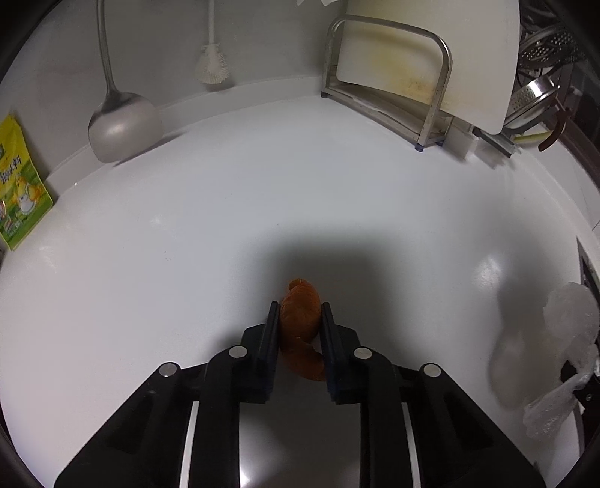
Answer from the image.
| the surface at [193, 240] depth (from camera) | 157mm |
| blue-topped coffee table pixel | no blue-topped coffee table visible |
